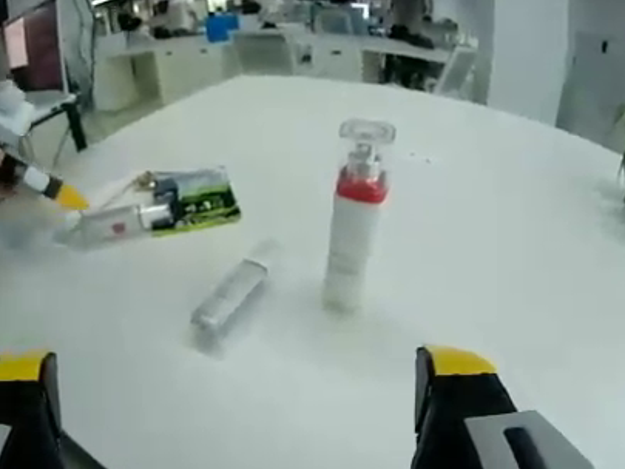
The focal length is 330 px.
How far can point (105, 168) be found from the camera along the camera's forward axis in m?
0.52

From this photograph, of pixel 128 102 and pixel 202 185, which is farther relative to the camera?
pixel 128 102

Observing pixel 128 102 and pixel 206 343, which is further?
pixel 128 102

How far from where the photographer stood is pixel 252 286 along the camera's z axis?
29.1cm

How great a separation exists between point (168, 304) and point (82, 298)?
104mm

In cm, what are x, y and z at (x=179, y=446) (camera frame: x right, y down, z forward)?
(-8.6, 15.9, 18.9)

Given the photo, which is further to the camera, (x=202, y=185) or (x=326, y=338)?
(x=202, y=185)

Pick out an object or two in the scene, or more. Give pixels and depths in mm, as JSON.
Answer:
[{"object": "red collar", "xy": [361, 190], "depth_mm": 231}, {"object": "silver tube", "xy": [229, 296], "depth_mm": 276}, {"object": "packets", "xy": [187, 201], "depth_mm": 433}]

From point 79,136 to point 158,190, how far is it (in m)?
0.50

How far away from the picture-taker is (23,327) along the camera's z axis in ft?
0.77

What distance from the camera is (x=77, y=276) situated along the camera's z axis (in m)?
0.31

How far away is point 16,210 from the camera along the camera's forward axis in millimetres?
400

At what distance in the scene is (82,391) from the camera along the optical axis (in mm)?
204

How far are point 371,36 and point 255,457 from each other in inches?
150.83

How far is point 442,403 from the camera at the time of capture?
7.9 cm

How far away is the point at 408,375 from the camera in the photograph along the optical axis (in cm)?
25.2

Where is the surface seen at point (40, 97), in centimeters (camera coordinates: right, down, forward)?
(-60.0, -31.1, 50.2)

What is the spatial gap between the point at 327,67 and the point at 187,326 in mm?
2362
